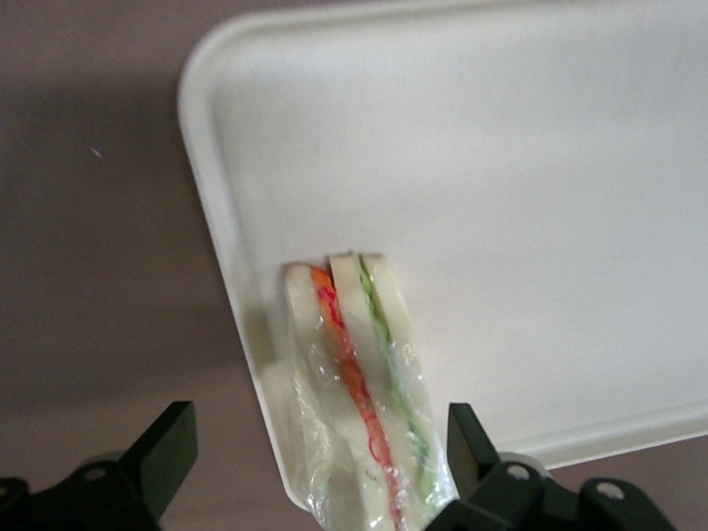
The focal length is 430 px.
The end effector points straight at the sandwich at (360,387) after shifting 13 mm to the right and 4 mm up.
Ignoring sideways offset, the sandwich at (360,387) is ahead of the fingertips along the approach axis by 11 mm.
